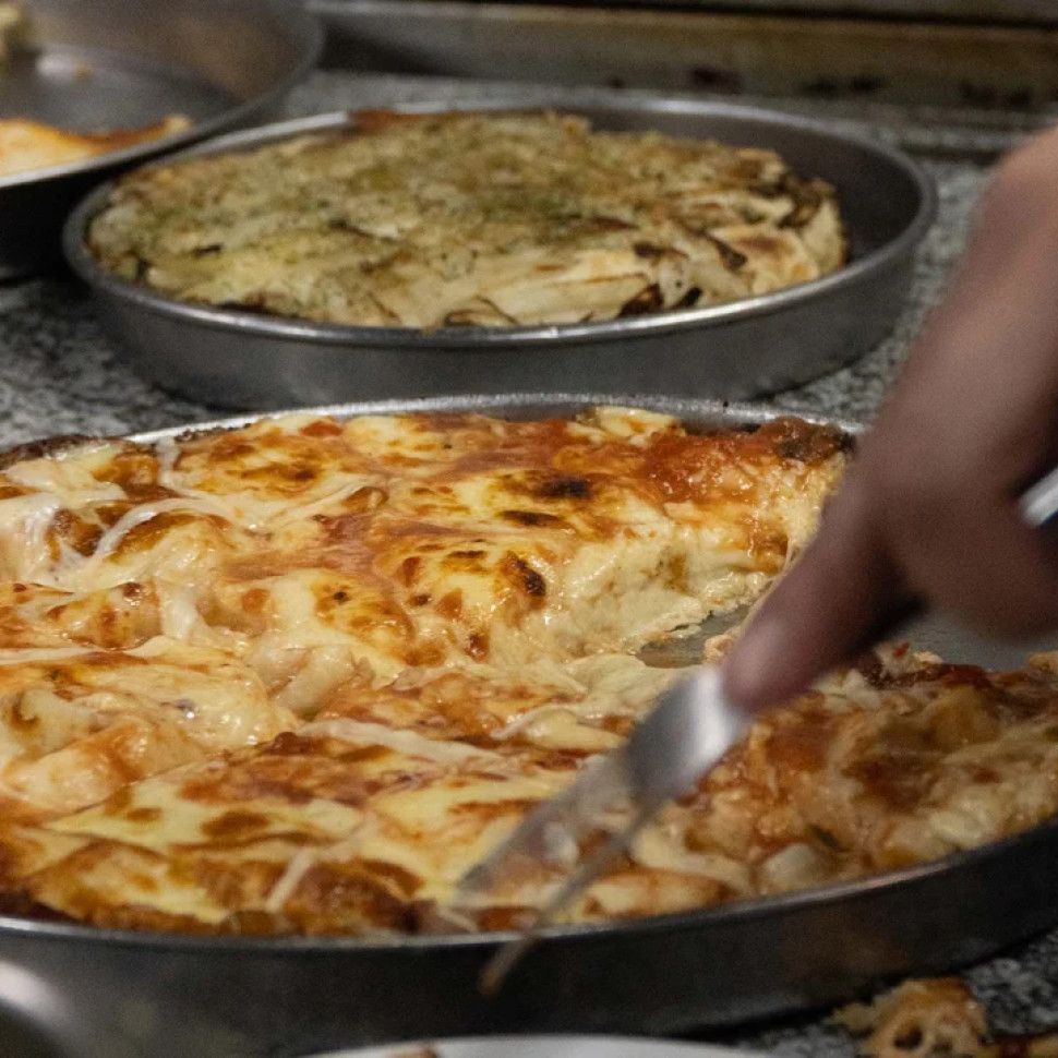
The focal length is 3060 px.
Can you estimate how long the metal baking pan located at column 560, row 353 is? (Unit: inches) Approximately 11.4 inches
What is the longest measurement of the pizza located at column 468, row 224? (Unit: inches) Approximately 11.7 inches
